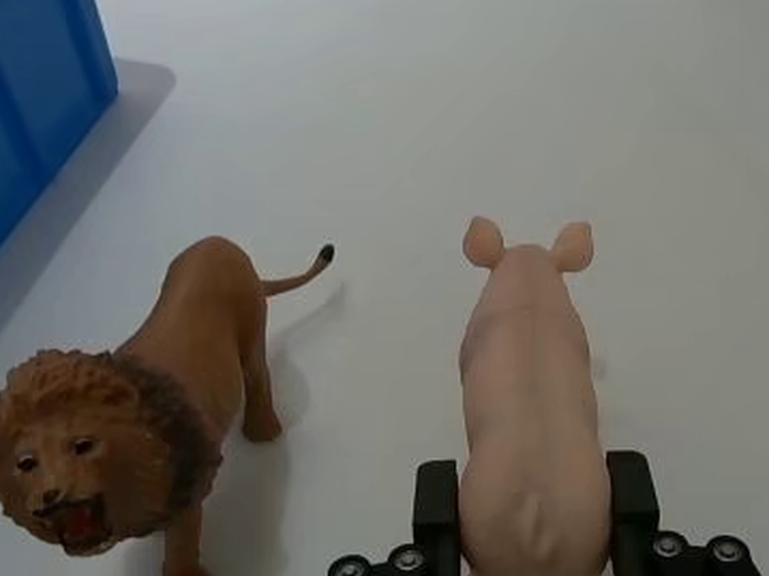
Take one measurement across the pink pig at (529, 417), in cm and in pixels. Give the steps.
Physical size: about 2.7 cm
Opposite edges: (464, 418), (599, 416)
Size in the image = sqrt((599 - 464)^2 + (418 - 416)^2) = 135 px
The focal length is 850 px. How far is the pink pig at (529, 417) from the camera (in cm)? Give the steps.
Depth = focal length * physical size / size in the image = 850 * 2.7 / 135 = 17.0 cm
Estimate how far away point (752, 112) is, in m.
0.335
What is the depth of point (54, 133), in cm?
27.8
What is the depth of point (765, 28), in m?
0.380
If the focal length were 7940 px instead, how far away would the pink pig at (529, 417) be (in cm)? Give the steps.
Depth = focal length * physical size / size in the image = 7940 * 2.7 / 135 = 158.8 cm
